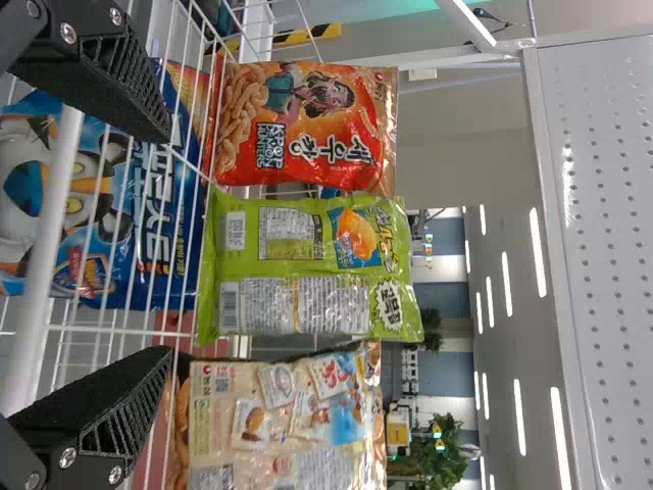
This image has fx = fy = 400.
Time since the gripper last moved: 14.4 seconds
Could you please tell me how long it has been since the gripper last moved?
14.4 seconds
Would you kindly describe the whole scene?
The view is turned sideways and shows several colourful snack packages by a white wire rack, with black gripper fingers at the left edge. A white perforated panel is on the right. In the background is an indoor space with bright ceiling lights and some green plants.
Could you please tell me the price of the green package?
I can't tell its price from the photo.
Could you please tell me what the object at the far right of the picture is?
A white perforated metal panel
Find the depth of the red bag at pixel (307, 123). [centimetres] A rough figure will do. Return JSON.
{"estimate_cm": 44}
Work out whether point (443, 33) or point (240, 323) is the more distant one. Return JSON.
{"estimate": "point (443, 33)"}
